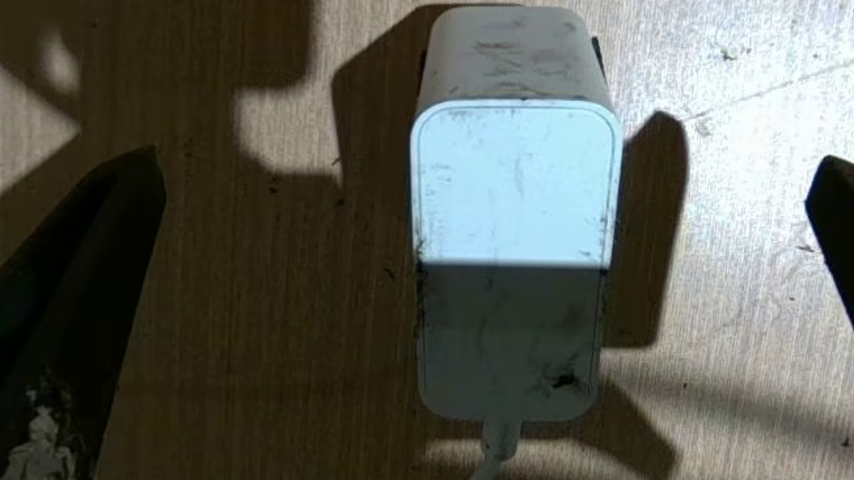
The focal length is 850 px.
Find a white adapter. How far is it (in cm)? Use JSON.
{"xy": [516, 144], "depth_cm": 11.2}
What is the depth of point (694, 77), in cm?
16.4
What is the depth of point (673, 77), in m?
0.164
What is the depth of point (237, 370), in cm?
18.4
